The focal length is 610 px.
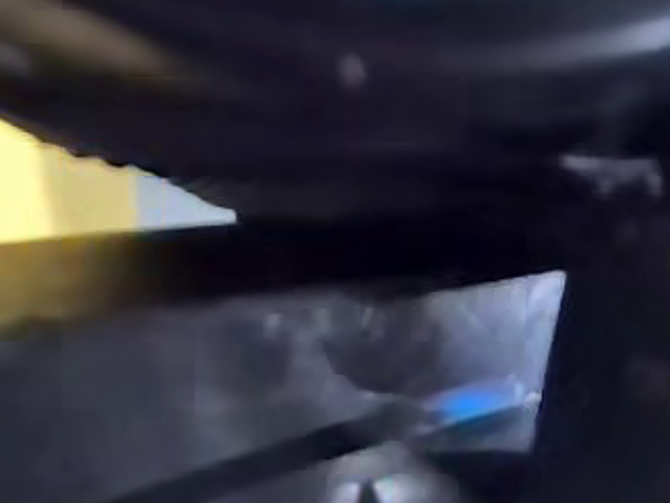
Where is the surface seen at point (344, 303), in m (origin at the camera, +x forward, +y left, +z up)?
(0.064, -0.001, -0.005)

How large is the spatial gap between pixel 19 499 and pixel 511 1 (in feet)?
0.211

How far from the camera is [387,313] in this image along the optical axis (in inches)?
2.57

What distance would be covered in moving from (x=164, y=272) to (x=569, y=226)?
0.135 feet

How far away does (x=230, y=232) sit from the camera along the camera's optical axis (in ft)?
0.240

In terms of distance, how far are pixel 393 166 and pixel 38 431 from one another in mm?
42

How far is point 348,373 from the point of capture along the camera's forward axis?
0.223 feet

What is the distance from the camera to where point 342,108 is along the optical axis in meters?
0.052

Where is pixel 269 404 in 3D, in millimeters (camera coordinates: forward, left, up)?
(67, 7, -17)

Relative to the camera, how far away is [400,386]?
2.75 inches

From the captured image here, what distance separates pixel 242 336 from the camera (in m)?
0.064

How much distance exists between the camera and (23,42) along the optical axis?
57mm

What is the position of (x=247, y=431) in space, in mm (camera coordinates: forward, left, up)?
(68, 10, -20)

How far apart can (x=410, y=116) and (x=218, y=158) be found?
0.020 metres

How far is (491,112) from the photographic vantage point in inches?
1.96

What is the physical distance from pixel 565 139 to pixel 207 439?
4.7 cm

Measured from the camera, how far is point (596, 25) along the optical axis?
1.82 inches

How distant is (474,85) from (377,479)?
49mm
